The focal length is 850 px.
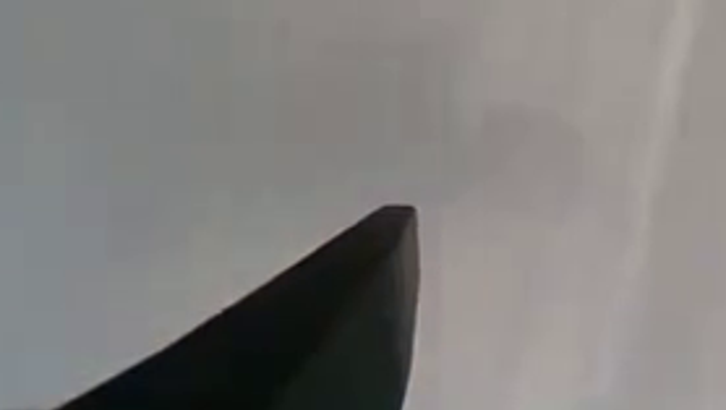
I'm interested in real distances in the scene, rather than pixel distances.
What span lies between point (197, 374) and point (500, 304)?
0.186m

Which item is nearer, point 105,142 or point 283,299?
point 283,299

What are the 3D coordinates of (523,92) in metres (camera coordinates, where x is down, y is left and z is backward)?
(-0.032, -0.046, -0.239)

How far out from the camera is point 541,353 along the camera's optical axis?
24.8 cm

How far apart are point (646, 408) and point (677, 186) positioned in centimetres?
6.7

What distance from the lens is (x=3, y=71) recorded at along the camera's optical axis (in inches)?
9.52

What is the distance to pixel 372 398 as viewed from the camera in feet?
0.290

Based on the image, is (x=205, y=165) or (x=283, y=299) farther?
(x=205, y=165)

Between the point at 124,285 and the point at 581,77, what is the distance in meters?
0.139

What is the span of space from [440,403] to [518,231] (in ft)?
0.177

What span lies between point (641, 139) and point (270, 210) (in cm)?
10.8

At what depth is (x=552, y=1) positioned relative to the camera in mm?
236

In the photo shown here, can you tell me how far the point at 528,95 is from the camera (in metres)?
0.239

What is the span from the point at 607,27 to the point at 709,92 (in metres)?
0.037

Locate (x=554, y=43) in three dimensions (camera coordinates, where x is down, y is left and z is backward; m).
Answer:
(-0.047, -0.055, -0.237)

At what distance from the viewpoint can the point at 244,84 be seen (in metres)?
0.241

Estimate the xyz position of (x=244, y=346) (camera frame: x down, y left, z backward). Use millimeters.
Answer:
(11, 9, -73)

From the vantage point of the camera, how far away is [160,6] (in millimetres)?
239

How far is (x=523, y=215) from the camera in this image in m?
0.243

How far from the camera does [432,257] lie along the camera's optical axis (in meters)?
0.245
